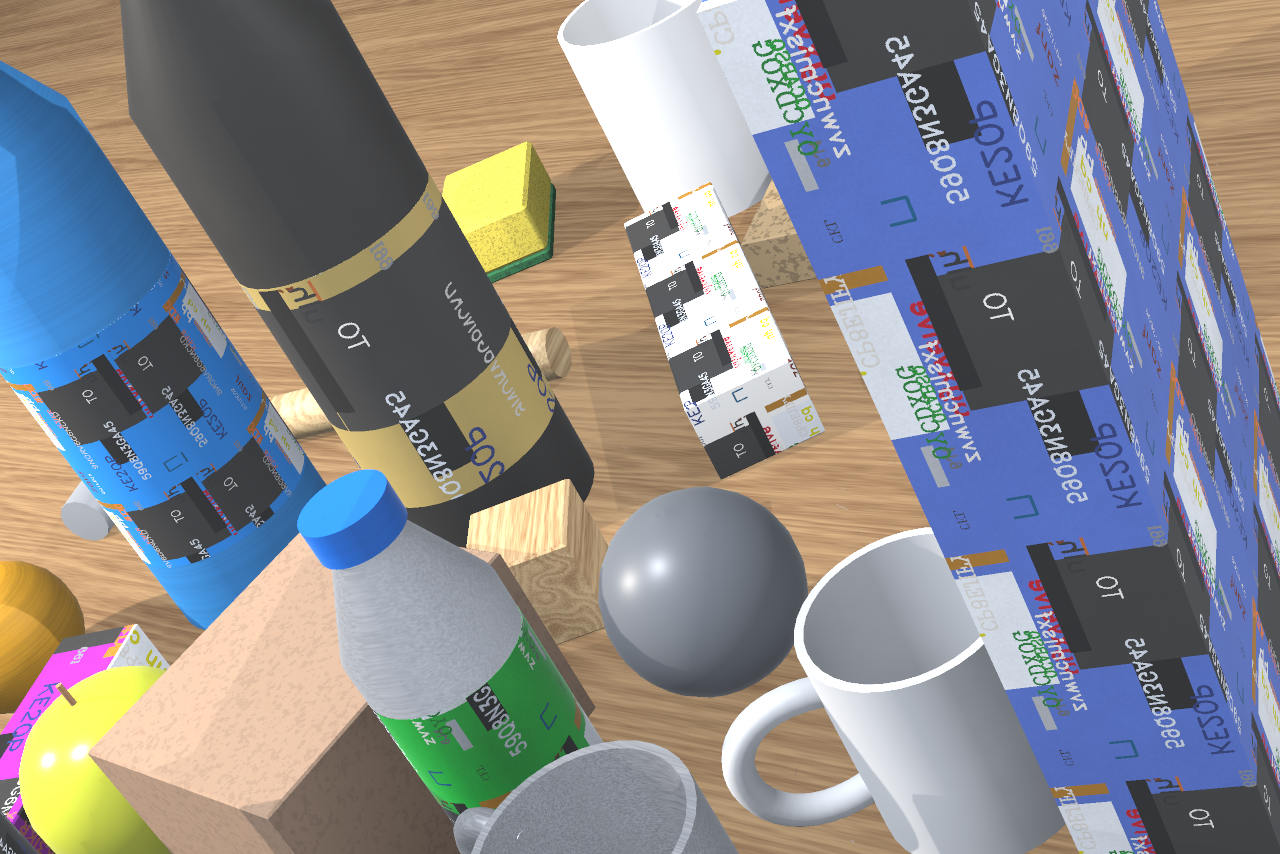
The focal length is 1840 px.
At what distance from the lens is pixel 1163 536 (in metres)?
0.41

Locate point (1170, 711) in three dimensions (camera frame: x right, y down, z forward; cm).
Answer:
(13.0, 7.0, 44.9)

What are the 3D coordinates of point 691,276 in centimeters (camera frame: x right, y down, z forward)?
(2.3, -6.8, 82.7)

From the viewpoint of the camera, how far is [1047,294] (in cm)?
38.2

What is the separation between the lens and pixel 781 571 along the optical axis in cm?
61.8

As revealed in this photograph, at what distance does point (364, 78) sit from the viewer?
699mm

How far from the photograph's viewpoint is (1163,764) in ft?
1.51

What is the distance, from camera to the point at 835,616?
557 mm

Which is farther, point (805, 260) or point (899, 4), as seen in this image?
point (805, 260)

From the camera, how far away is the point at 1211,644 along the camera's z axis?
0.44m

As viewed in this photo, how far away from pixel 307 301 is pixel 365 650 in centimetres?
20.3

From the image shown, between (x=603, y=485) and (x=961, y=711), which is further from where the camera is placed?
(x=603, y=485)

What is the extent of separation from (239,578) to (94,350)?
0.414 ft

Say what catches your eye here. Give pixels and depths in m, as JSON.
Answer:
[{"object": "bottle", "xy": [439, 649], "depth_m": 0.544}, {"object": "mug", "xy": [908, 732], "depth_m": 0.513}]

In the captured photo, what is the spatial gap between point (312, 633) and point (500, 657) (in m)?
0.12

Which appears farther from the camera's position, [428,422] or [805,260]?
[805,260]

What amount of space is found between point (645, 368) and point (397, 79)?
575 mm

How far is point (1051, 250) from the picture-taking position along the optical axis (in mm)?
375
